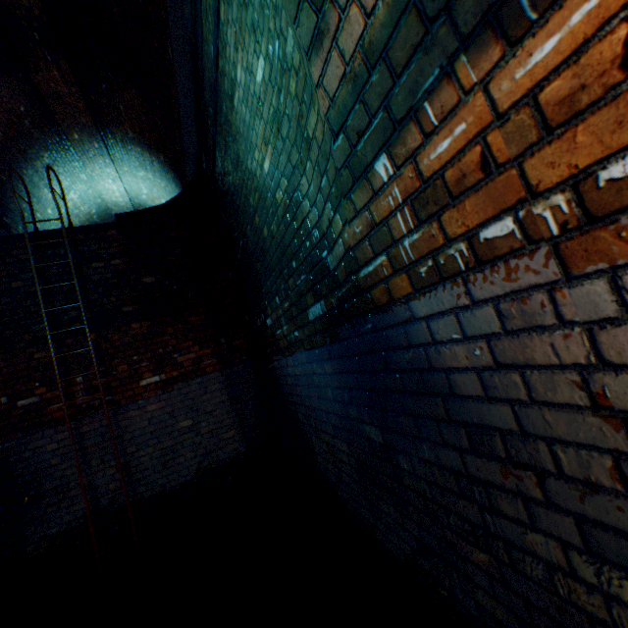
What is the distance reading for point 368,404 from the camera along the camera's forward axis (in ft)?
5.55

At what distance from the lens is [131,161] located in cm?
1020

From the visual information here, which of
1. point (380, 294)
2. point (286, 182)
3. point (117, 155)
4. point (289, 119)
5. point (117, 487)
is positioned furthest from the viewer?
point (117, 155)

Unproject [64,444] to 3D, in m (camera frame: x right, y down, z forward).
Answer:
(-3.31, 1.72, 4.16)

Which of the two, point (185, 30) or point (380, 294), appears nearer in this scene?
point (380, 294)

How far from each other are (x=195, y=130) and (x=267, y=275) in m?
3.48

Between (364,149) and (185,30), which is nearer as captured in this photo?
(364,149)

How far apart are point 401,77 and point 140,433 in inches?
200

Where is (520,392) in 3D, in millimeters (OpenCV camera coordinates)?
(541, 204, 823)

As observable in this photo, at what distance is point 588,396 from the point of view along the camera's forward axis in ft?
2.21

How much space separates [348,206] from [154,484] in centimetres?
483

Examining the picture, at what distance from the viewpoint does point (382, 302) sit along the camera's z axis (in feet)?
4.27

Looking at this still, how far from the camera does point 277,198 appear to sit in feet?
7.29

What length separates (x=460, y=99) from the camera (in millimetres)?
731

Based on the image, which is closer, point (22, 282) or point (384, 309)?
point (384, 309)

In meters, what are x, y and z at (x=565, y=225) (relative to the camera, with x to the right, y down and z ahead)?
(0.50, -0.18, 0.62)

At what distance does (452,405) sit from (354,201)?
834mm

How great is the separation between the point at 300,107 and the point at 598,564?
192 cm

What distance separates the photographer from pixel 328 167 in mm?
1379

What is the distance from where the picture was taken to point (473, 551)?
118 cm

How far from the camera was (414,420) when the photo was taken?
1.32 meters

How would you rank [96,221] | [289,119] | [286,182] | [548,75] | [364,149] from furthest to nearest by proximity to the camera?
1. [96,221]
2. [286,182]
3. [289,119]
4. [364,149]
5. [548,75]

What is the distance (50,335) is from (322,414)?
3.89 metres
